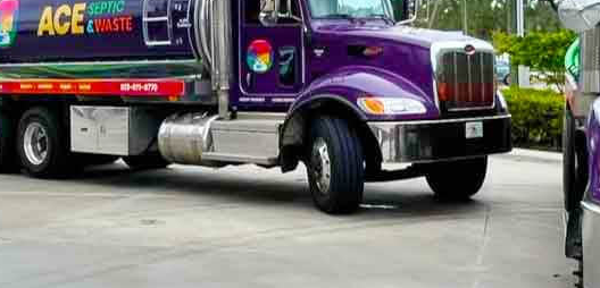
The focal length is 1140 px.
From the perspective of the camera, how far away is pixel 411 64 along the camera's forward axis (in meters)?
11.1

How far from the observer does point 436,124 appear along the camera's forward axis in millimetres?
10985

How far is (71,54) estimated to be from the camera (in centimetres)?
1462

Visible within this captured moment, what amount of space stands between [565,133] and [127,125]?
5.88 m

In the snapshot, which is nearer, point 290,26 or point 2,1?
point 290,26

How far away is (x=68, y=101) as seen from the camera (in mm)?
15026

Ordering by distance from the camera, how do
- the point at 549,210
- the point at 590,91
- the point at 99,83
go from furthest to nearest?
the point at 99,83
the point at 549,210
the point at 590,91

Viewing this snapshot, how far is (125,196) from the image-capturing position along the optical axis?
42.5 feet

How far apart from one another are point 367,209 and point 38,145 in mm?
5678

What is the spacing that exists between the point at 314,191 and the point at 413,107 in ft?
4.34

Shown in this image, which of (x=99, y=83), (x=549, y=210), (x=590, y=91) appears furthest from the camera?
(x=99, y=83)

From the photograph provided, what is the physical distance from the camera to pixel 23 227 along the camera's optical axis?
33.8ft

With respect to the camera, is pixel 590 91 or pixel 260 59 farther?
pixel 260 59

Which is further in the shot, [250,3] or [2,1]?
[2,1]

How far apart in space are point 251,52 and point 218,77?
1.68 ft

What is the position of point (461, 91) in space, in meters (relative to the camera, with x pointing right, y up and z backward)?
(1.55, 0.52, -11.33)

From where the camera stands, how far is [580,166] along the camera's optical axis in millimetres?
7274

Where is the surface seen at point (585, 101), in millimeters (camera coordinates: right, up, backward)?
(1879, 290, -7861)

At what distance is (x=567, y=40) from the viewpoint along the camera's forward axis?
19.3m

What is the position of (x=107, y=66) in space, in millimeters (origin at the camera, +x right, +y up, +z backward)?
(-2425, 979, -14164)

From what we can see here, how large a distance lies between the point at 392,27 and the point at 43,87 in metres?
5.27

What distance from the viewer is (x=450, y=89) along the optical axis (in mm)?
11210

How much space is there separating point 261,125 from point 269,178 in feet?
9.80
